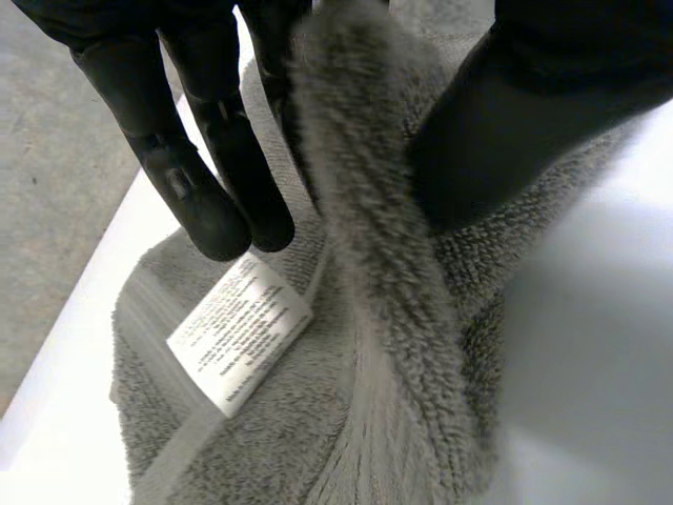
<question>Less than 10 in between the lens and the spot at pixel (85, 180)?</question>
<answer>No.</answer>
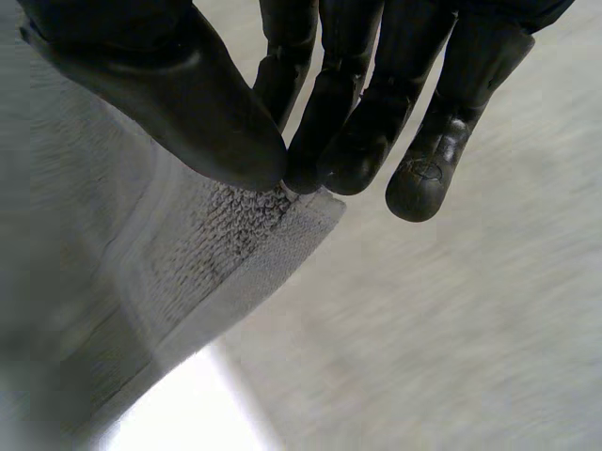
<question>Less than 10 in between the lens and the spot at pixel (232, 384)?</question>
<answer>No.</answer>
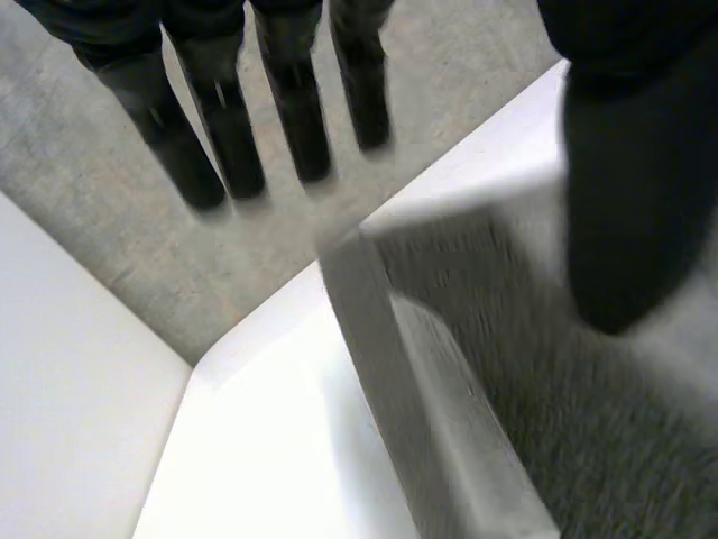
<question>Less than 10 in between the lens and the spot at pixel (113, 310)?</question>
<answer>No.</answer>
